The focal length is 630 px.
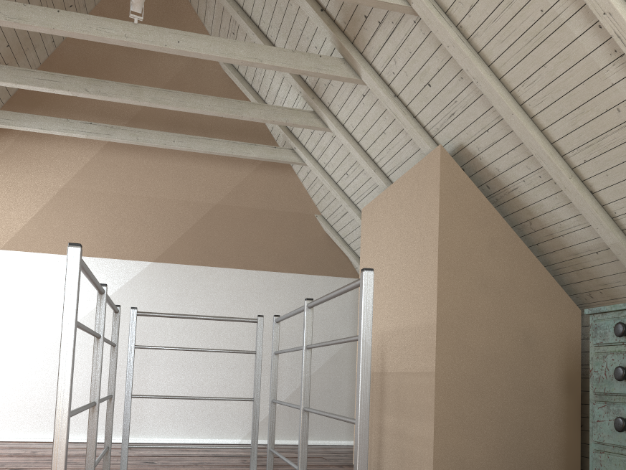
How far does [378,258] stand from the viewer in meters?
3.51

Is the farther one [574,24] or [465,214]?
[465,214]

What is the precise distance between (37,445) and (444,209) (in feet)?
9.82

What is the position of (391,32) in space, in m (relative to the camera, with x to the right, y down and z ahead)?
(0.32, -0.82, 2.71)

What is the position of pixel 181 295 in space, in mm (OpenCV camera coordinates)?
(-963, 442, 4622)

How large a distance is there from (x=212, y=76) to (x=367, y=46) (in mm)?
1556

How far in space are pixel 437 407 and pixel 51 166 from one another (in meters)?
3.00

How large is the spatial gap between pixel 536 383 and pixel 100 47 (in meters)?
3.14

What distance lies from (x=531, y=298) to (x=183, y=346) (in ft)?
8.73

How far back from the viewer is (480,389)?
8.66ft

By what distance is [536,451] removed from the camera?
8.65 ft

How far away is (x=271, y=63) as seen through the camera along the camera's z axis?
9.65 feet

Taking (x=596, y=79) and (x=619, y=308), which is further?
(x=596, y=79)

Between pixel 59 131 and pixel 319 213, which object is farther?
pixel 319 213

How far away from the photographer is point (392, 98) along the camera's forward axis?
117 inches

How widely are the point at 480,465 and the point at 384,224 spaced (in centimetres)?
140

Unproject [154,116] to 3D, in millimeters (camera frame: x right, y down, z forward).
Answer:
(-1012, -744, 4219)

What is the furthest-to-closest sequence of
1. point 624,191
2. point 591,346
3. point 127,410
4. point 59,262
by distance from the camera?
point 59,262 → point 127,410 → point 624,191 → point 591,346

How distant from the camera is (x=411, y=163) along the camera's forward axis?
3.26 meters

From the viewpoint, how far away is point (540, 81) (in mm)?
2255

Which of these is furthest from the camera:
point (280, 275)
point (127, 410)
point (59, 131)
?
point (280, 275)

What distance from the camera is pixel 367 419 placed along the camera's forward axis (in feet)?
5.72

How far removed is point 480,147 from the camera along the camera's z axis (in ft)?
8.99
